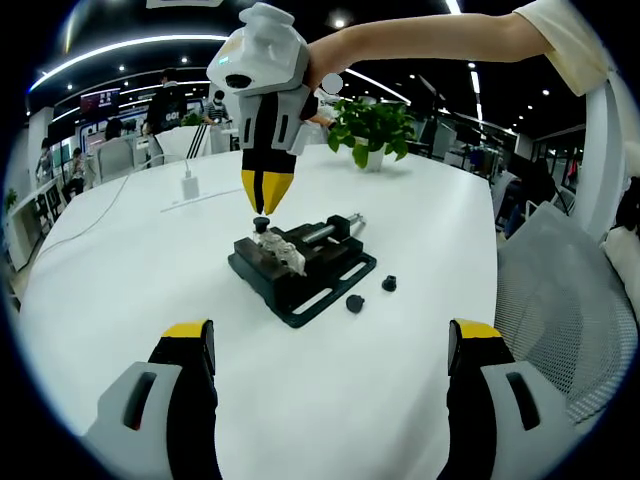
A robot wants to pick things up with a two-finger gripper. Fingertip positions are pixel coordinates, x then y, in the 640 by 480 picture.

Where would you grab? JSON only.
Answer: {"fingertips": [[335, 300], [372, 310]]}

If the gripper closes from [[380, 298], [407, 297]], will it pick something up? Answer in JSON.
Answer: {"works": false, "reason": "misses"}

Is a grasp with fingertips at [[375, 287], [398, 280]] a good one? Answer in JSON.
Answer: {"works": true}

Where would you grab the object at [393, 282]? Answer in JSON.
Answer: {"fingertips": [[384, 276], [393, 295]]}

